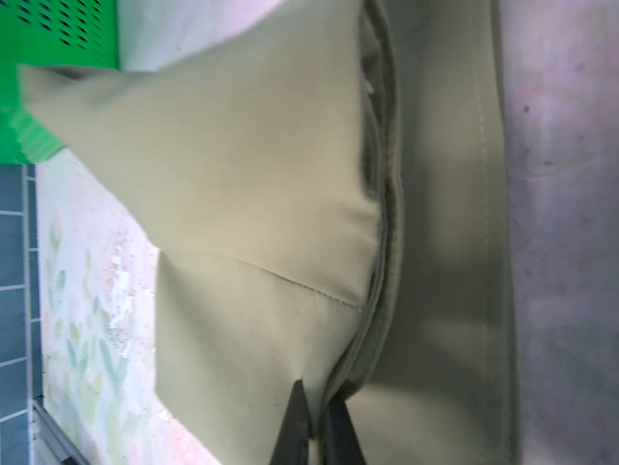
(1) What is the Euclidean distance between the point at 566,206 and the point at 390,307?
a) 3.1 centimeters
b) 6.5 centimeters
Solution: b
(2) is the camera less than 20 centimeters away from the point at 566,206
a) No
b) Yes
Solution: b
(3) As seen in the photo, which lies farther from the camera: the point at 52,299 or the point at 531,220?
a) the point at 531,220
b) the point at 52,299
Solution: b
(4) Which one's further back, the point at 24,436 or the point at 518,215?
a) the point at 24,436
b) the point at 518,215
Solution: a
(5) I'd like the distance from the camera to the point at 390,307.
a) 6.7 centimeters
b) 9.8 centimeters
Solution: b
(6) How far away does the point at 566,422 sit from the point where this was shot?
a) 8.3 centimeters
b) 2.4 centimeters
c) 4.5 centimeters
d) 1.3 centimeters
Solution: a
